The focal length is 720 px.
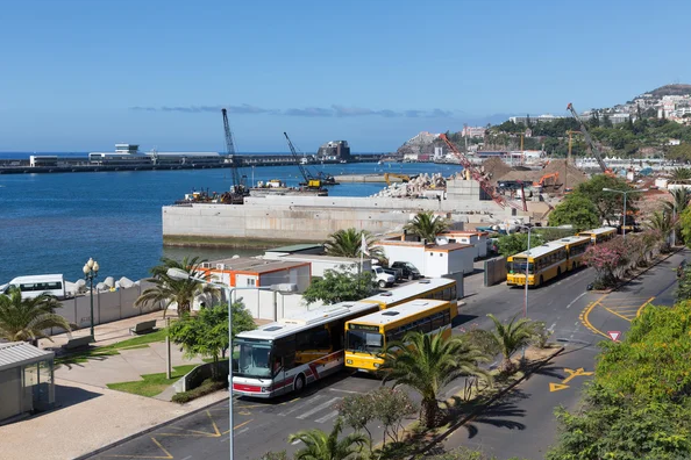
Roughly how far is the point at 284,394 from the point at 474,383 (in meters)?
6.55

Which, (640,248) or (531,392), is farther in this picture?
(640,248)

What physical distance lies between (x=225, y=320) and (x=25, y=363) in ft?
21.2

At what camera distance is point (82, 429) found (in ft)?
69.8

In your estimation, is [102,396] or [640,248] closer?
[102,396]

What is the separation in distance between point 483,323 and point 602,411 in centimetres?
1974

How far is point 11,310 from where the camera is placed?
1065 inches

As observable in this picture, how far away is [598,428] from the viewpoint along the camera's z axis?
1465cm

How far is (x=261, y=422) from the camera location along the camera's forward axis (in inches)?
854

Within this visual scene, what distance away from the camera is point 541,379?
2586 cm

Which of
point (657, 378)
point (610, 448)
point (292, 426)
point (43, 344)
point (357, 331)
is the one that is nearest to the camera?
point (610, 448)

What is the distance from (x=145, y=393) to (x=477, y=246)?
121 ft

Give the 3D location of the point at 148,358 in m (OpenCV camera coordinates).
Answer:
(-7.98, 5.20, 29.08)

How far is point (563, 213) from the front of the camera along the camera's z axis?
6328cm

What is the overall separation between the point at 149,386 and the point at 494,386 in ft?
39.6

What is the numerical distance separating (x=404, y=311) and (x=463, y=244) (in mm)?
23208

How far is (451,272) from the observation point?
47462 mm

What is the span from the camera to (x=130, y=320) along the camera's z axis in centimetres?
3684

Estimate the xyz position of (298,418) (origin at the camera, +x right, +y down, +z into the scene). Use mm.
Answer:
(-1439, 5773, 21933)

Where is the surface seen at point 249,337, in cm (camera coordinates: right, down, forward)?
(-311, 349, 2331)

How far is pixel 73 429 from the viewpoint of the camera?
69.7 feet

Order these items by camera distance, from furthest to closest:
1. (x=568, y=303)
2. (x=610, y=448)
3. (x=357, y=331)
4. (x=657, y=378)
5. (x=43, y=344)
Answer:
1. (x=568, y=303)
2. (x=43, y=344)
3. (x=357, y=331)
4. (x=657, y=378)
5. (x=610, y=448)

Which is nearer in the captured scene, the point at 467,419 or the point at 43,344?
the point at 467,419
